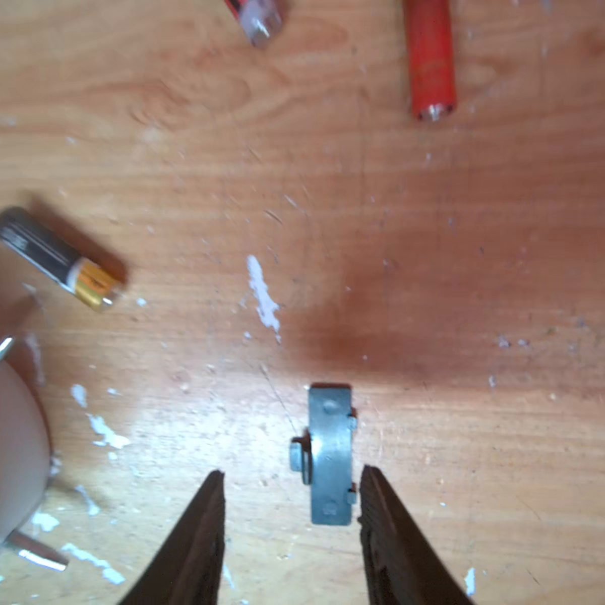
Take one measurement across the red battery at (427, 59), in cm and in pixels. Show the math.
True span ≈ 1.3 cm
Edge pixels: (409, 61), (453, 57)
Span in pixels = sqrt((453 - 409)^2 + (61 - 57)^2) = 44 px
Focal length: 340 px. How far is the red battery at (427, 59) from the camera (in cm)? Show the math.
Distance = focal length * true span / span in pixels = 340 * 1.3 / 44 = 10.0 cm
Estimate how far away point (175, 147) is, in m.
0.13
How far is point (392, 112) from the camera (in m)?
0.12
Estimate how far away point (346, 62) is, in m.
0.12
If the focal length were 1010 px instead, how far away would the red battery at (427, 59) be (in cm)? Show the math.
Distance = focal length * true span / span in pixels = 1010 * 1.3 / 44 = 29.8 cm
